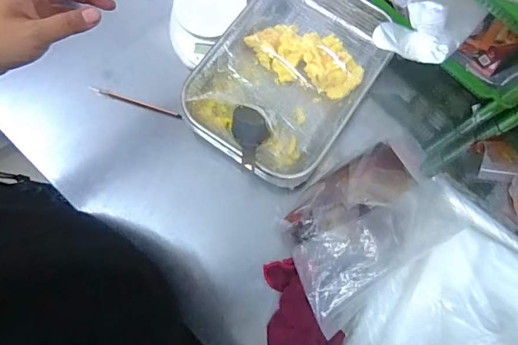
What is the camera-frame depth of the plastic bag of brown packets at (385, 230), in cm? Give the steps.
Edge pixels: (305, 295), (438, 183)
True span across the line of sight ≈ 21.9 cm
Apparent span = √((438 - 305)² + (295 - 183)²) = 174 px
Focal length ≈ 400 px
Depth = focal length · true span / apparent span = 400 · 21.9 / 174 = 50.3 cm
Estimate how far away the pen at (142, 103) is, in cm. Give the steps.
Edge pixels: (94, 89), (182, 117)
True span across the line of sight ≈ 13.5 cm
Apparent span = √((182 - 94)² + (117 - 89)²) = 92 px
Depth = focal length · true span / apparent span = 400 · 13.5 / 92 = 58.7 cm
